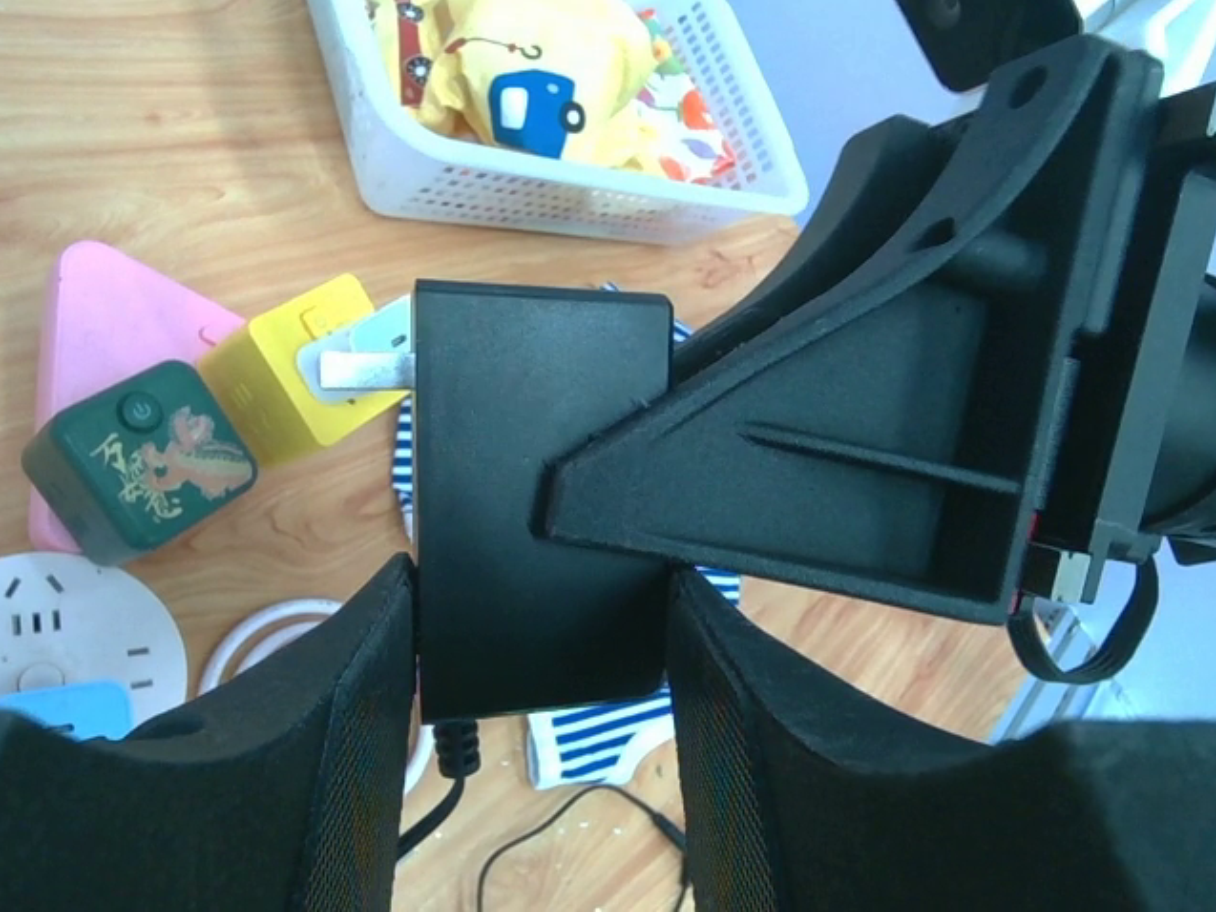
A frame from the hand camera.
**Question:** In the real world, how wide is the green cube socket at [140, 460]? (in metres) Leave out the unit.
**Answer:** 0.072

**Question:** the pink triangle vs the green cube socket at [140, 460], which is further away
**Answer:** pink triangle

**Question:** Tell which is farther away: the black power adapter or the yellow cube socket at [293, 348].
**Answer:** yellow cube socket

